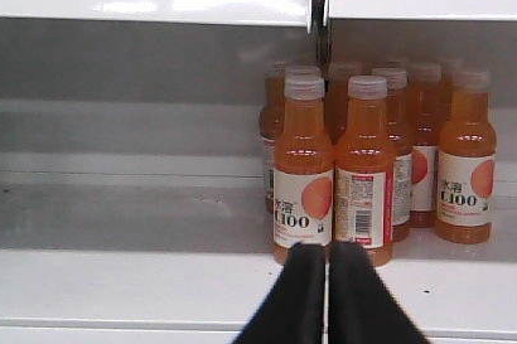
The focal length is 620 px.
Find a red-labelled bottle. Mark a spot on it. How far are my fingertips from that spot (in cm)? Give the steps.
Where the fingertips would meet: at (322, 289), depth ~ 12.0 cm
Red-labelled bottle: at (467, 161), depth ~ 68.6 cm
Ahead = object depth - fingertip depth = 68.6 - 12.0 = 56.6 cm
Right of the fingertips ~ 16.0 cm
Down from the fingertips ~ 0.0 cm
Total distance = sqrt(ahead**2 + right**2 + down**2) = sqrt(56.6**2 + 16.0**2 + 0.0**2) = 58.8 cm
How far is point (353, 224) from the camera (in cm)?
63.9
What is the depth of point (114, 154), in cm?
86.8
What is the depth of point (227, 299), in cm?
58.9
